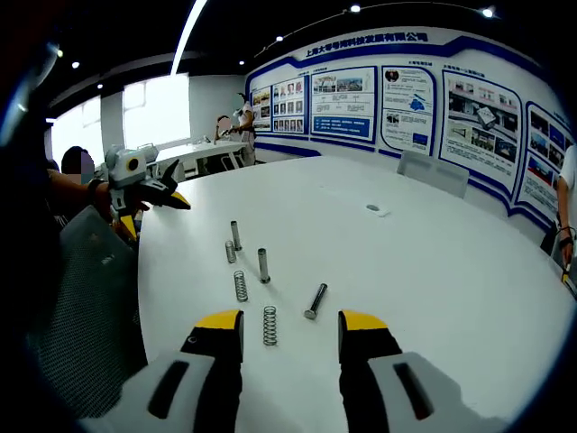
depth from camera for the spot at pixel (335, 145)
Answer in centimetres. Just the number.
253.1
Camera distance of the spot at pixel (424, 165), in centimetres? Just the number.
80.6
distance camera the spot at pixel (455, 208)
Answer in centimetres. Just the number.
54.5
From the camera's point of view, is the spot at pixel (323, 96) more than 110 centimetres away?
Yes
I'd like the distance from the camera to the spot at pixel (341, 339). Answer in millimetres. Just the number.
85
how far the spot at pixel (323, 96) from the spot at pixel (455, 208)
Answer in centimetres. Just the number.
253.8
